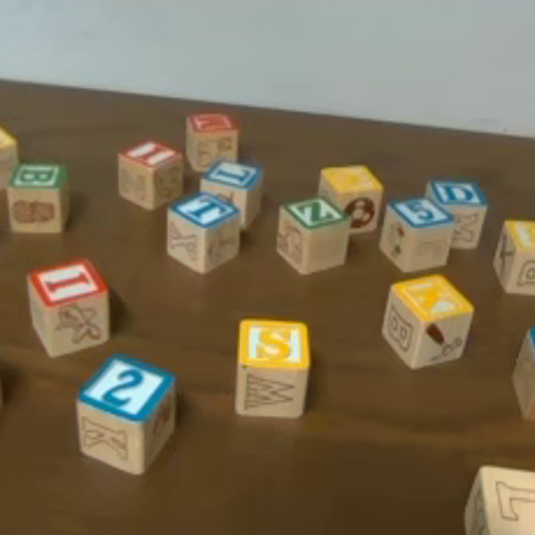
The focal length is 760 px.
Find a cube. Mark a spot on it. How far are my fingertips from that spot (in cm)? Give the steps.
Where the fingertips would meet: at (247, 511), depth: about 9.5 cm
Cube: at (129, 398), depth: about 29.1 cm
Forward = object depth - fingertip depth = 29.1 - 9.5 = 19.6 cm
Right of the fingertips: about -4.6 cm
Down from the fingertips: about 2.9 cm
Total distance = sqrt(forward^2 + right^2 + down^2) = sqrt(19.6^2 + (-4.6)^2 + 2.9^2) = 20.3 cm
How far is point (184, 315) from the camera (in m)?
0.385
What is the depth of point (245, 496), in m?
0.294
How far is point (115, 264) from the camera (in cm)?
41.9
